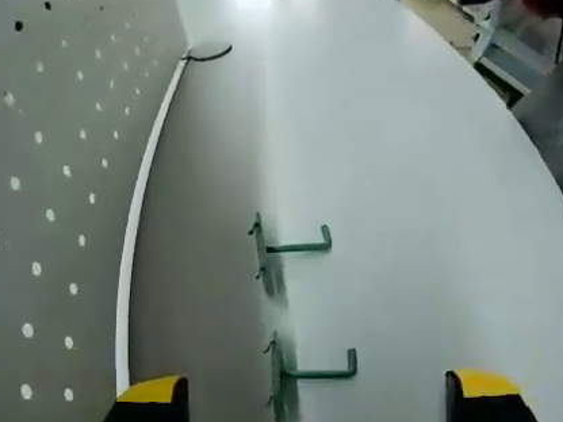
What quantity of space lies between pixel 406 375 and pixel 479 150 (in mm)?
187

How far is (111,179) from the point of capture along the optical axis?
0.158 metres

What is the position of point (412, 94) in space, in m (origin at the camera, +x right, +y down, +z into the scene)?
(0.119, -0.115, 0.236)

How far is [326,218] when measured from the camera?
171mm

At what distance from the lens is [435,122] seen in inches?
8.39

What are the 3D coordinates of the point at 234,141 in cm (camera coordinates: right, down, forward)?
(-3.6, -5.4, 21.5)

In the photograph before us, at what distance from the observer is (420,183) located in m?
0.180

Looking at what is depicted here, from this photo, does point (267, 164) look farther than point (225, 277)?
Yes

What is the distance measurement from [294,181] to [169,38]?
0.226 m

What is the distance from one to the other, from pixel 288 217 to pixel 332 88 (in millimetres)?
142

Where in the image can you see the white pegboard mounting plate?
(0, 173)

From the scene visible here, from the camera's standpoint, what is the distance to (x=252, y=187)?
0.189 m

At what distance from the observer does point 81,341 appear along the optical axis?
103 mm

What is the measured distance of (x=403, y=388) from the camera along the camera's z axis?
114 mm

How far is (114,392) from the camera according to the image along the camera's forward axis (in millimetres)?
113

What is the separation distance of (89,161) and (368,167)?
0.582 ft

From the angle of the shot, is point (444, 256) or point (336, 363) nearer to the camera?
point (336, 363)

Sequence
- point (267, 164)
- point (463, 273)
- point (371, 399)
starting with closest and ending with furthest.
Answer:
point (371, 399)
point (463, 273)
point (267, 164)
